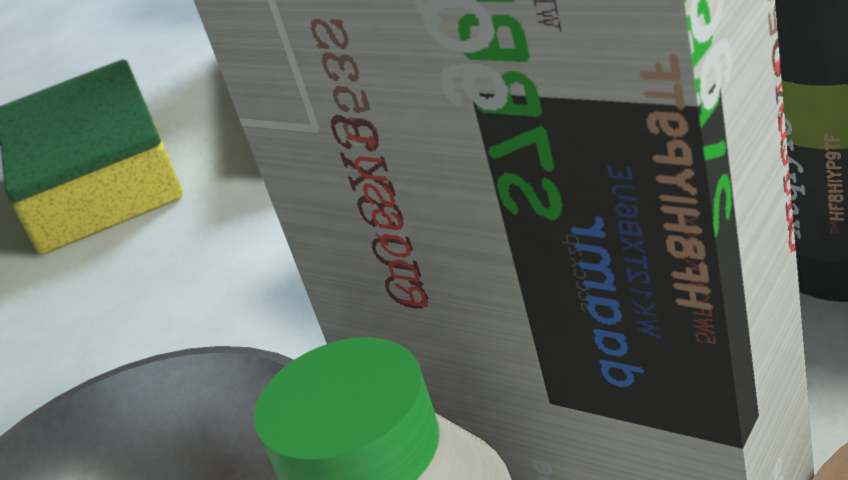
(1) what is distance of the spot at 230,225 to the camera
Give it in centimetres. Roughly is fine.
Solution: 46 centimeters
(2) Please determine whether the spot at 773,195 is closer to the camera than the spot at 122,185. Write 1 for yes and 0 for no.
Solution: 1
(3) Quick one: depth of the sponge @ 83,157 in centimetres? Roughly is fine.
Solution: 47 centimeters
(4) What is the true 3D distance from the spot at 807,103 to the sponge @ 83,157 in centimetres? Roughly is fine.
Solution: 30 centimeters
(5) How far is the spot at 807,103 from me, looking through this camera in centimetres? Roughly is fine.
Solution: 30 centimeters
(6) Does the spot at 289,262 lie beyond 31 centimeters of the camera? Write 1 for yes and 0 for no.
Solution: 1
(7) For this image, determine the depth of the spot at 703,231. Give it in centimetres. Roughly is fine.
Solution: 19 centimeters
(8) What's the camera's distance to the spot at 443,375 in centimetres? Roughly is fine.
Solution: 25 centimeters
